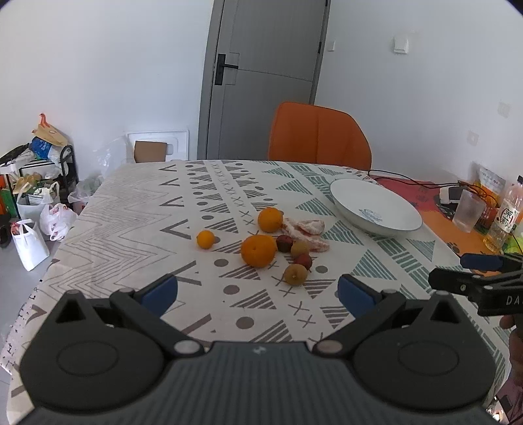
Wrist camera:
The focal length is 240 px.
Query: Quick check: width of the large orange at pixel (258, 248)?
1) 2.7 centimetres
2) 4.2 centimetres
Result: 2)
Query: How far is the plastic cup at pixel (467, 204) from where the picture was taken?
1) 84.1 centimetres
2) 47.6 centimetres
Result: 2)
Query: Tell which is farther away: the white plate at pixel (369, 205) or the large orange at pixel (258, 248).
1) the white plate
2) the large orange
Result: 1)
